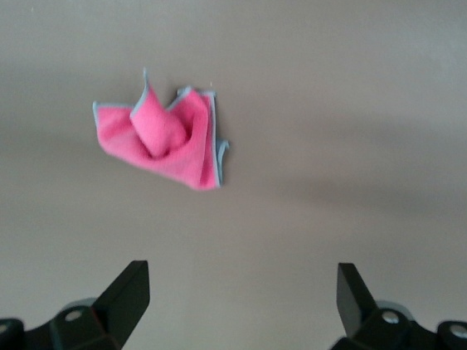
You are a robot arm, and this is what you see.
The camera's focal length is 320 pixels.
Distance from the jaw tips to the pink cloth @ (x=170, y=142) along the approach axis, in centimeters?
24.5 cm.
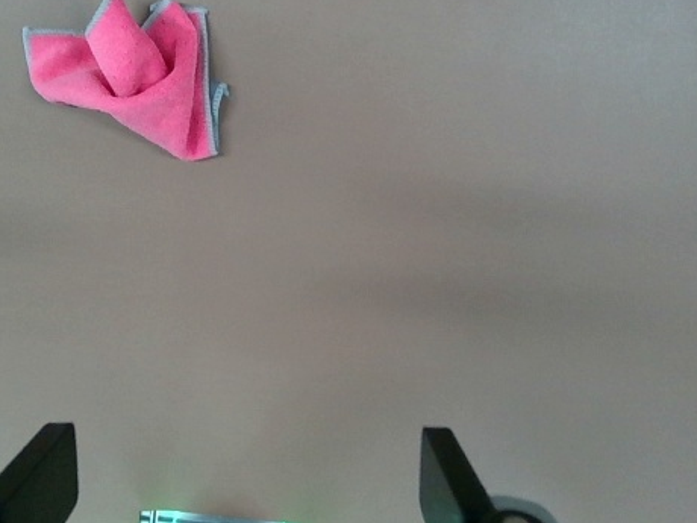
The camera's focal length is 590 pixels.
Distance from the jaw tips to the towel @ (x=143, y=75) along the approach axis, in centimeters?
34.9 cm.
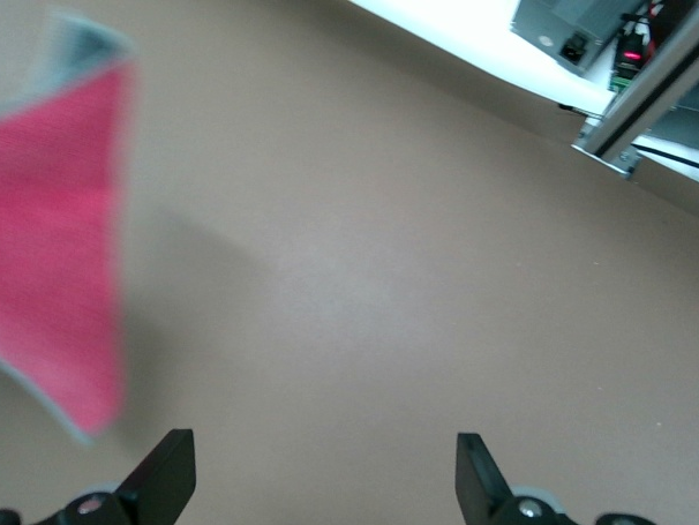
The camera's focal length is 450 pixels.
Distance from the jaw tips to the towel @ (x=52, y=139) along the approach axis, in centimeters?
15.7 cm.
